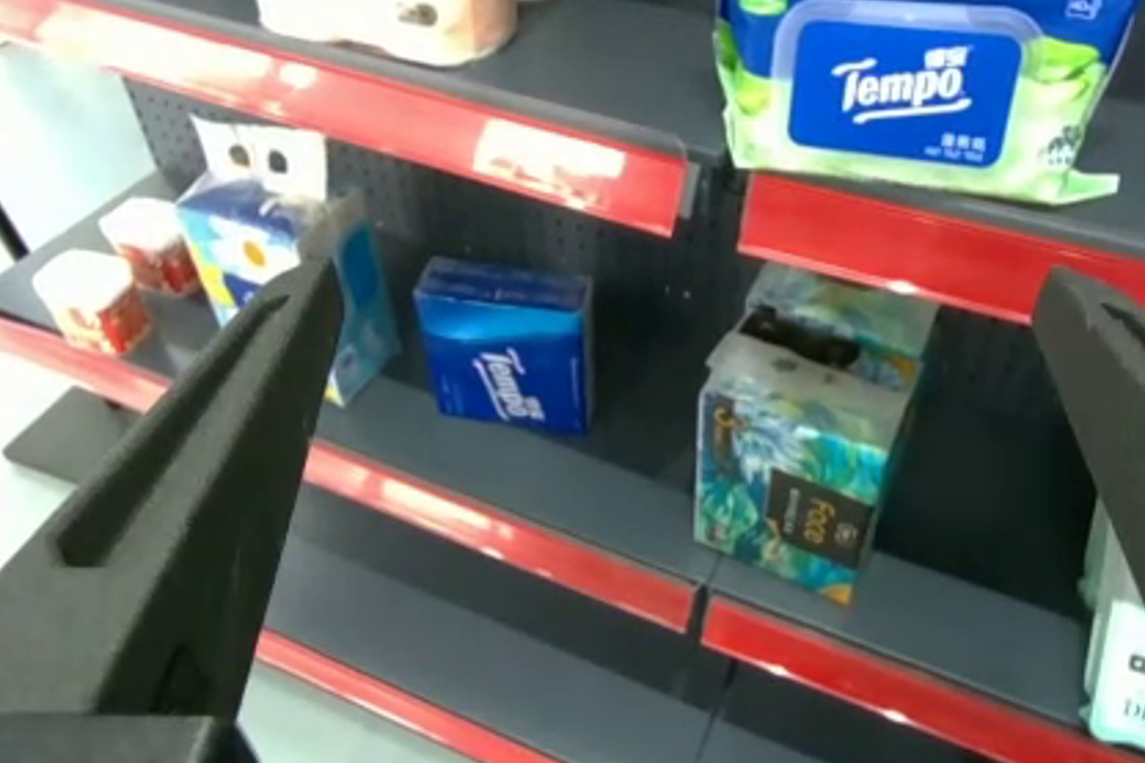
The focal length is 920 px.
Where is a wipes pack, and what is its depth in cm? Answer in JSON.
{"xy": [917, 59], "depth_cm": 39.5}
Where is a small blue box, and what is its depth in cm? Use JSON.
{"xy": [502, 315], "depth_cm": 73.7}
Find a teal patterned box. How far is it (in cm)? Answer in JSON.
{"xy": [802, 425], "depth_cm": 59.2}
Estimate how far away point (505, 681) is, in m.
1.020
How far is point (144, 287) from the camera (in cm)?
96.2
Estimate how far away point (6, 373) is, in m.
1.645
